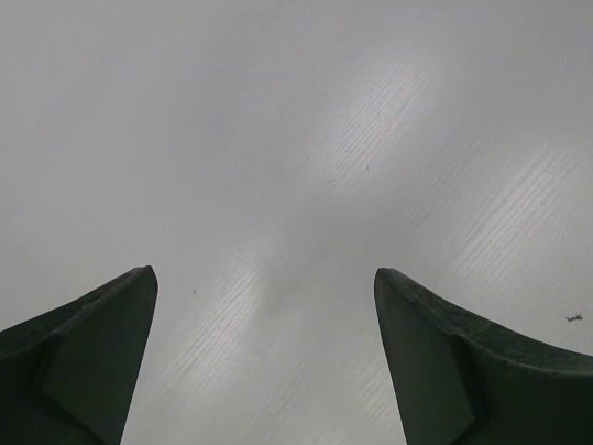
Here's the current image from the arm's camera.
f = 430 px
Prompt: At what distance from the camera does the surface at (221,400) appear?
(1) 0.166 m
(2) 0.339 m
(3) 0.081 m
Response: (2)

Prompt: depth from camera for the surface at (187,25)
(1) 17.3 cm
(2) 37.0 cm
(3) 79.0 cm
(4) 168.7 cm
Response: (2)

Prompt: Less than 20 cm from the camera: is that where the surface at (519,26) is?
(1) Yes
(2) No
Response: (2)

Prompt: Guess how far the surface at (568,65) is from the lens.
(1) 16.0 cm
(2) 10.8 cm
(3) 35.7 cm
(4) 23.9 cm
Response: (3)

